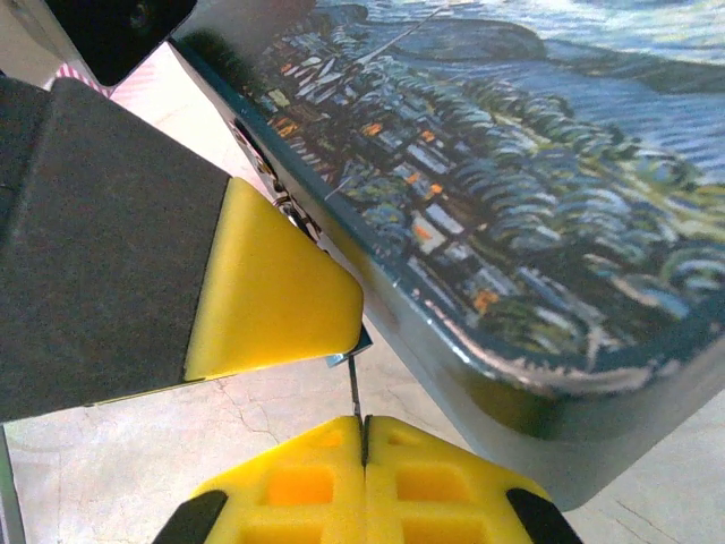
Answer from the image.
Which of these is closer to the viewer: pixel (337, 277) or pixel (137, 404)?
pixel (337, 277)
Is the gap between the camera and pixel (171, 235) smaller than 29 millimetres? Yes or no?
no
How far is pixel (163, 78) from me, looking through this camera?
roughly 436 millimetres
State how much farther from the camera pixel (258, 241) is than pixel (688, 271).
roughly 25 millimetres
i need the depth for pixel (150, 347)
roughly 67 millimetres
